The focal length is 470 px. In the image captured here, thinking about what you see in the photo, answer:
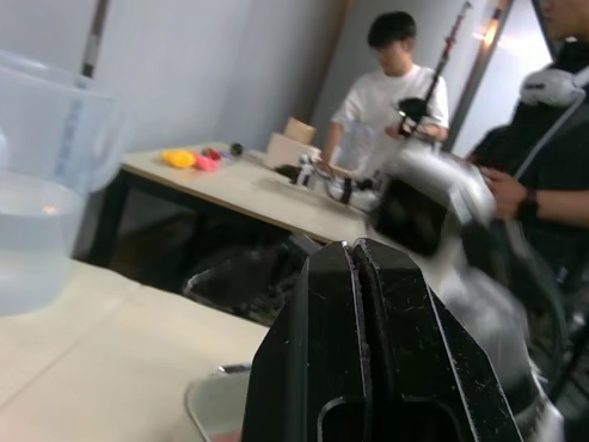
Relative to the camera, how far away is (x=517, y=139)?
1.003 metres

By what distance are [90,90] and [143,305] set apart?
0.933 feet

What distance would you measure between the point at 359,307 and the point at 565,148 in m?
1.036

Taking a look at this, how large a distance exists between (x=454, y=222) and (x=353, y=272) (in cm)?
15.0

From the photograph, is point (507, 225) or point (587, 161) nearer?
point (507, 225)

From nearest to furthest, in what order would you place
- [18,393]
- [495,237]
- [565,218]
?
[495,237] → [18,393] → [565,218]

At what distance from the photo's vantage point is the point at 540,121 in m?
0.974

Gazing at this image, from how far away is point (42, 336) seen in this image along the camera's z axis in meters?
0.505

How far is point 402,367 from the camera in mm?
60

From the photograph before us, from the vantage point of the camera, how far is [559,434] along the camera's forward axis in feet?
1.072

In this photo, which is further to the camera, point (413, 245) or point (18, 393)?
point (18, 393)

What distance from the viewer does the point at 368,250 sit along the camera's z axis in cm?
8.4

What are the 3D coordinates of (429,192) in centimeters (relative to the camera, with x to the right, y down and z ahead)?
(6.3, -1.3, 21.9)

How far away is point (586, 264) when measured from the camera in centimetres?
96.1

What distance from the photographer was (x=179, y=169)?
1514mm

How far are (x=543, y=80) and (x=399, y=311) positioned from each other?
1.080m

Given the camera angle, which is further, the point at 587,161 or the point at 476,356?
the point at 587,161

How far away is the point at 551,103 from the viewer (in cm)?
96.1

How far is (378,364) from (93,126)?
0.544 meters

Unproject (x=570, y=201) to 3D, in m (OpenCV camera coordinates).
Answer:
(0.546, -0.039, 0.910)

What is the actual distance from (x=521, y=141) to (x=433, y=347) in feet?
3.468

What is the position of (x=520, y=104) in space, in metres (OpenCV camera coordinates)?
(0.504, -0.260, 1.031)

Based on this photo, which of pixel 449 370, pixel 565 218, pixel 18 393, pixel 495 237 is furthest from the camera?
pixel 565 218
